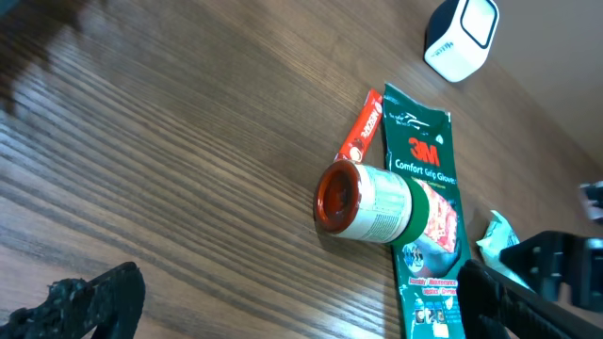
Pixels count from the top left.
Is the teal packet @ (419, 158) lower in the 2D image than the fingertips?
No

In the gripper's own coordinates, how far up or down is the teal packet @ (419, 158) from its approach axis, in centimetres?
Down: 7.9 cm

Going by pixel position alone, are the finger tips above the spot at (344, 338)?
Yes

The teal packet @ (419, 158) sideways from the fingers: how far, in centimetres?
Right: 14.3 cm

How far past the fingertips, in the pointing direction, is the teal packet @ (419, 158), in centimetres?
27.1 cm

